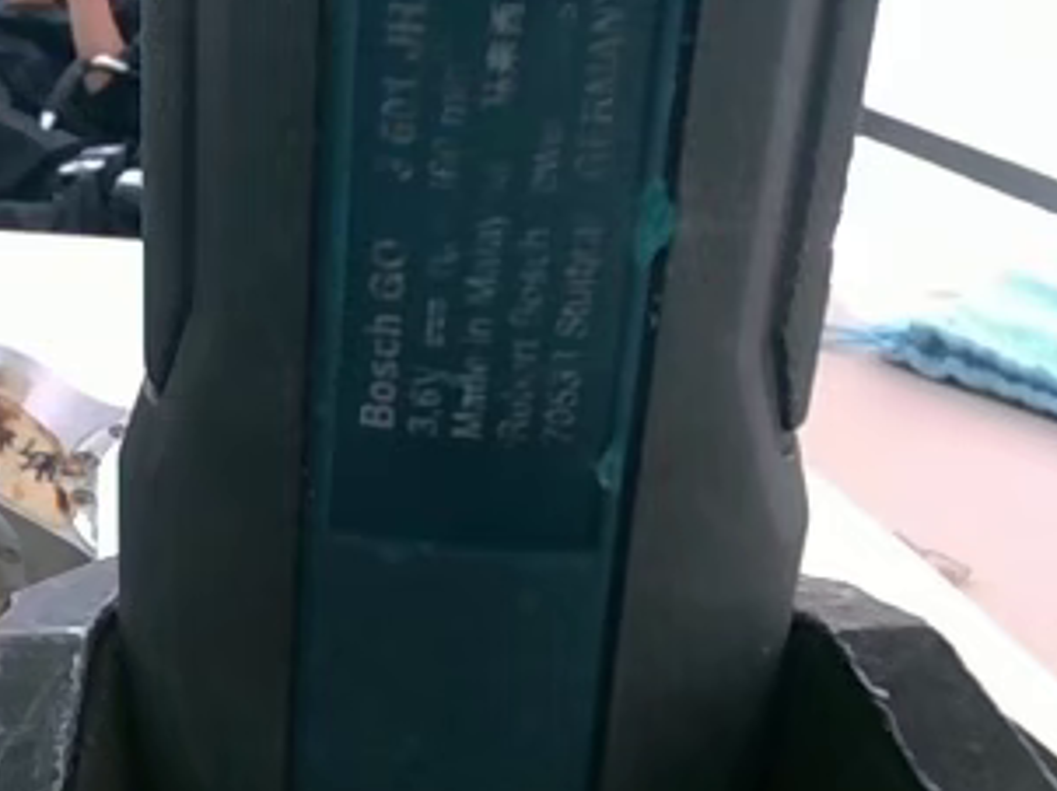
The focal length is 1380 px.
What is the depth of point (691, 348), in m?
0.062
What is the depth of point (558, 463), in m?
0.063
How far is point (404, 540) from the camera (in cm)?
6.5
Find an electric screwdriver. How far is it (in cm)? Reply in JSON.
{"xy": [516, 47], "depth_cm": 5.8}
